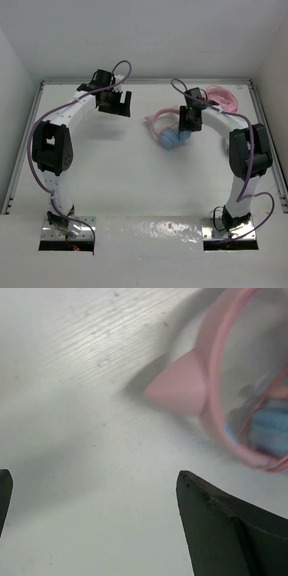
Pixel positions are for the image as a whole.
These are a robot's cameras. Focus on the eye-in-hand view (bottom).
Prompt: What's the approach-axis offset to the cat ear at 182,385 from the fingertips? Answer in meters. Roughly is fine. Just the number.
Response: 0.08

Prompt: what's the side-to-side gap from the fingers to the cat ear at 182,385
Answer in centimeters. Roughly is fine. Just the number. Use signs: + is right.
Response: +6

